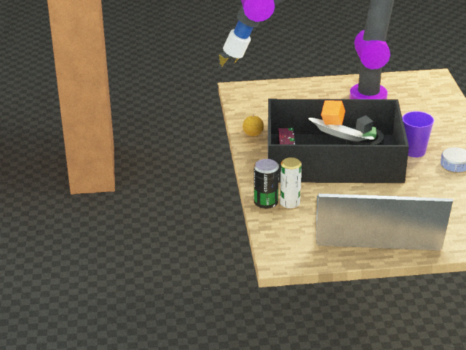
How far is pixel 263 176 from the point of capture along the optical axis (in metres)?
2.623

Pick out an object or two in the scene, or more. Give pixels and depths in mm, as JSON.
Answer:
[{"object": "block", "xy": [333, 112], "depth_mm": 2850}]

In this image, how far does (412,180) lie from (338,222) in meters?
0.414

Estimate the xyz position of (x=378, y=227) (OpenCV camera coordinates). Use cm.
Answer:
(35.9, 12.8, 247.0)

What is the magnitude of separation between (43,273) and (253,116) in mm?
1164

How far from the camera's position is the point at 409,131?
9.315 feet

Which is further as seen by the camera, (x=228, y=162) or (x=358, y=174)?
(x=228, y=162)

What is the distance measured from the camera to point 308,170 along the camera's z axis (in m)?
2.764

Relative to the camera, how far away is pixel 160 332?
3.413 meters

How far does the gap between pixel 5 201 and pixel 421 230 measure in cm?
211.0

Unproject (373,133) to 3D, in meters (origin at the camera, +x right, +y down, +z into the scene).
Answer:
(0.399, -0.117, 2.854)

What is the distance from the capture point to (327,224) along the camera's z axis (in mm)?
2476

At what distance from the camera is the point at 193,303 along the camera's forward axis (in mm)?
3533

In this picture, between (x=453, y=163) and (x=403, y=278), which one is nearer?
(x=453, y=163)

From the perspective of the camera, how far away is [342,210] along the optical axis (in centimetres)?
242.9

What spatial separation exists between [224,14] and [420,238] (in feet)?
10.681

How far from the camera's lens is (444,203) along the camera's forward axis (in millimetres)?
2378

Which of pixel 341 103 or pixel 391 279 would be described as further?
pixel 391 279
